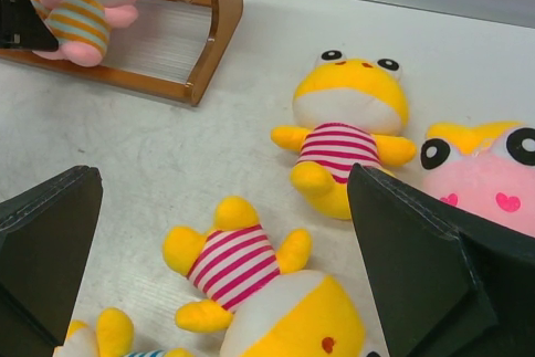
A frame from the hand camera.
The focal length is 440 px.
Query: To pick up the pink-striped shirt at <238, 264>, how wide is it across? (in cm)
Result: Around 7.4 cm
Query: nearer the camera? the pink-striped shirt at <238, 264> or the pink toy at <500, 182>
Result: The pink toy
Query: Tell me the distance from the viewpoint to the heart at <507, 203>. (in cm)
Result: Around 30.7 cm
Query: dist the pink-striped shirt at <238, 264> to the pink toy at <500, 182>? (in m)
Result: Around 0.213 m
